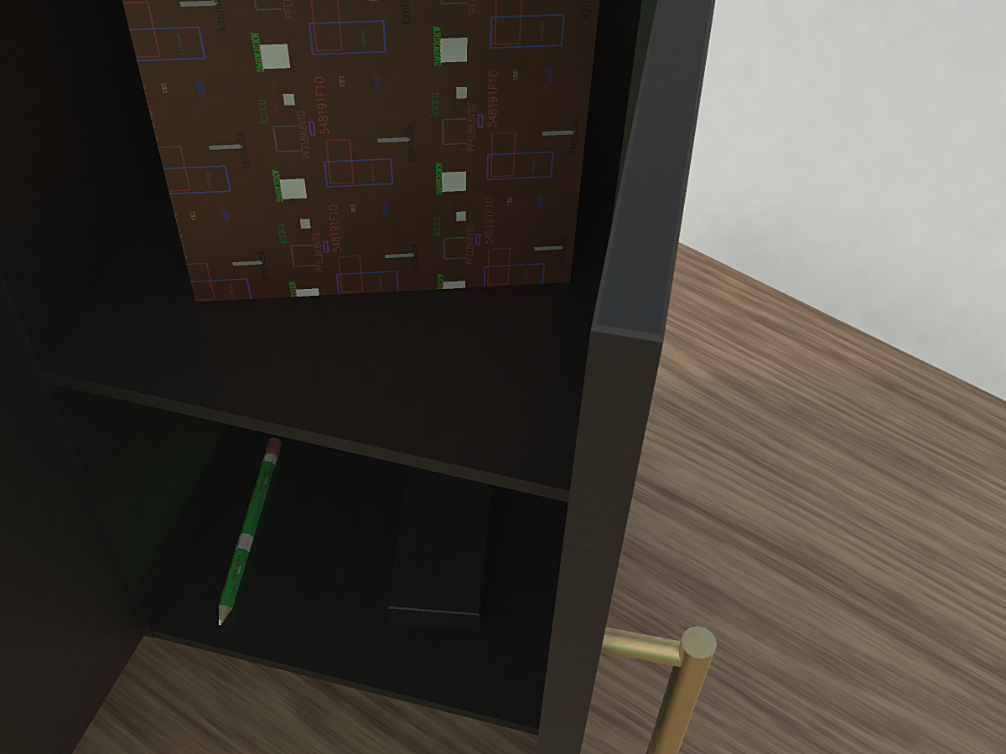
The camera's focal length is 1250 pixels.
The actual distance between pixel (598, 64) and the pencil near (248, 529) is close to 36.0 cm.
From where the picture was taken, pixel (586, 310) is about 55.9 cm away.
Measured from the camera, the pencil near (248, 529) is 75.0 cm away.
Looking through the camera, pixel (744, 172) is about 200.9 cm away.
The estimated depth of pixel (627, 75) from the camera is 55.5 cm.
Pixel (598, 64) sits 55.4 cm from the camera.
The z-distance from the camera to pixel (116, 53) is 53.3 cm.
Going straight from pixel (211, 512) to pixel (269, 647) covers 10.1 cm.
